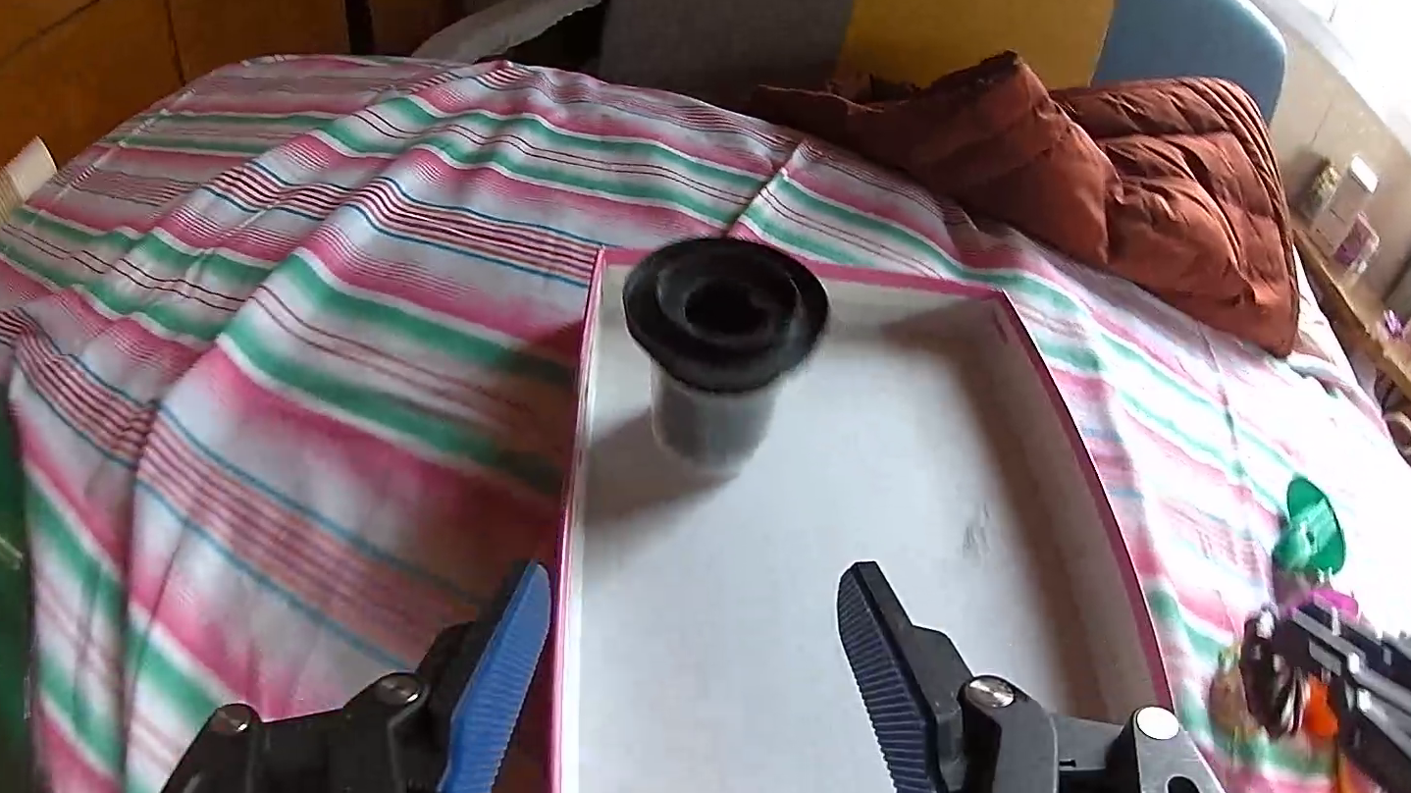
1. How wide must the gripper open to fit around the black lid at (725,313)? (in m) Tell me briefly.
roughly 0.057 meters
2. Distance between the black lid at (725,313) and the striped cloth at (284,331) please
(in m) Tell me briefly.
It's about 0.205 meters.
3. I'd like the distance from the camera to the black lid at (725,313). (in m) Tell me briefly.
Roughly 0.170 meters from the viewpoint.
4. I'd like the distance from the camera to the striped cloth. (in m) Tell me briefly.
Its depth is about 0.229 meters.
